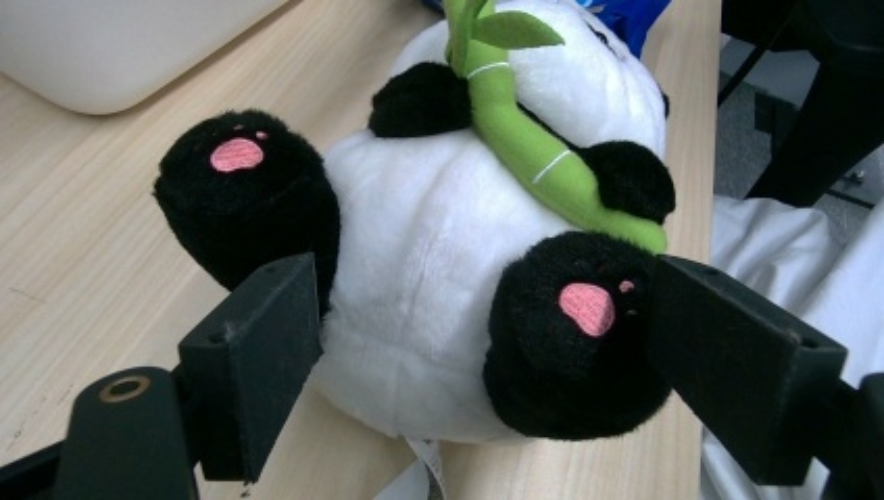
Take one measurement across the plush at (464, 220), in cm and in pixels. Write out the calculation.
Real size ≈ 14.2 cm
Edge pixels: (169, 220), (661, 220)
Size in pixels = 661 - 169 = 492 px
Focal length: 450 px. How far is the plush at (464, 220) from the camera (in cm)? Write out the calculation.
Depth = focal length · real size / size in pixels = 450 · 14.2 / 492 = 13.0 cm
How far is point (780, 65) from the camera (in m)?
1.296
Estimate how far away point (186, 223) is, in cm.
11.0
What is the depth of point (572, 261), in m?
0.097
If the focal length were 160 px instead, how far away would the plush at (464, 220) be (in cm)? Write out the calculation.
Depth = focal length · real size / size in pixels = 160 · 14.2 / 492 = 4.6 cm
